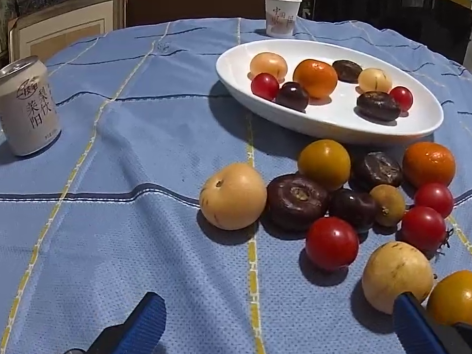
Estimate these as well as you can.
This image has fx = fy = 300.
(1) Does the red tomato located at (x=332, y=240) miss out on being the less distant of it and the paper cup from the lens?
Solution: No.
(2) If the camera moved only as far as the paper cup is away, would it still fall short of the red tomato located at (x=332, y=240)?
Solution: No.
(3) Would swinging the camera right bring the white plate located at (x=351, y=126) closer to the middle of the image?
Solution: Yes.
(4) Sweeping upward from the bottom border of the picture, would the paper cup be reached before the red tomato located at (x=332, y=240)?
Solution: No.
